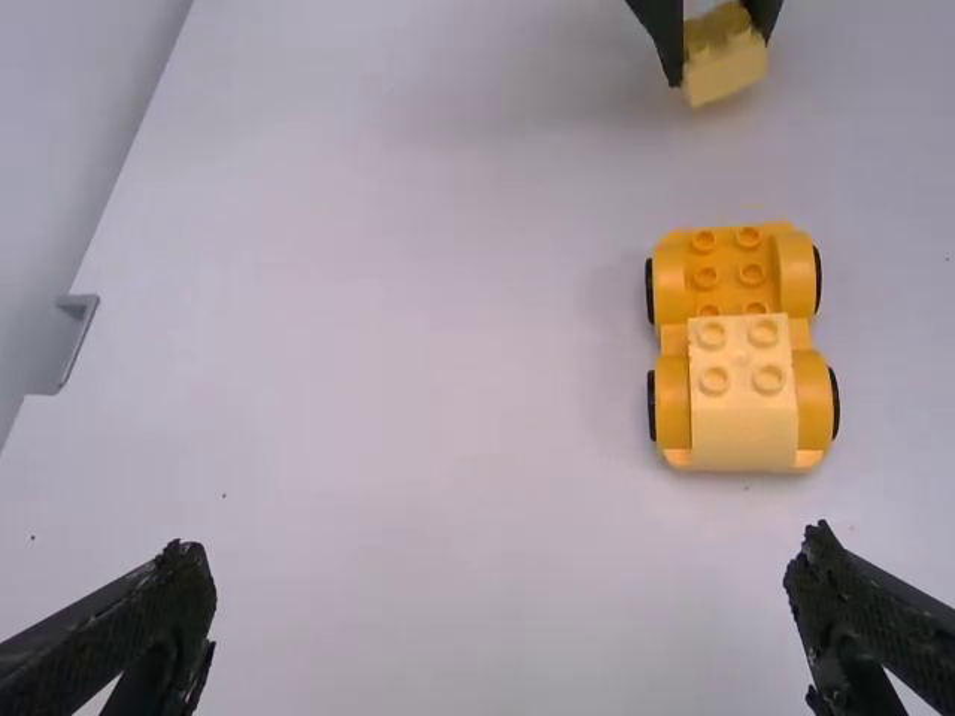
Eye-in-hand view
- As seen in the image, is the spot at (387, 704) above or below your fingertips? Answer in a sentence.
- In the image, the spot at (387, 704) is below the fingertips.
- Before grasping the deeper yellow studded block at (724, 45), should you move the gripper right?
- yes
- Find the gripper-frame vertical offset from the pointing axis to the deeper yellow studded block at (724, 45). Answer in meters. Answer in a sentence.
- In the gripper's frame, the vertical correction needed to align with the deeper yellow studded block at (724, 45) is 0.086 m up.
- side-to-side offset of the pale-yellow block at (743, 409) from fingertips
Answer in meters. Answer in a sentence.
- Lining my fingers up with the pale-yellow block at (743, 409) takes a sideways move of 0.080 m to the right.
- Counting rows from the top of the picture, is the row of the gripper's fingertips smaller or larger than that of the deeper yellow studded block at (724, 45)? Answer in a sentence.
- The row number is larger for the gripper's fingertips.
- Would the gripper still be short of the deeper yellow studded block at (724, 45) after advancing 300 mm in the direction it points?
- no
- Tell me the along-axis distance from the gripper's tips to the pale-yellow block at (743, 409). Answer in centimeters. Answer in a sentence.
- In the pointing direction, the distance still to close between the jaws and the pale-yellow block at (743, 409) is 8.9 cm.
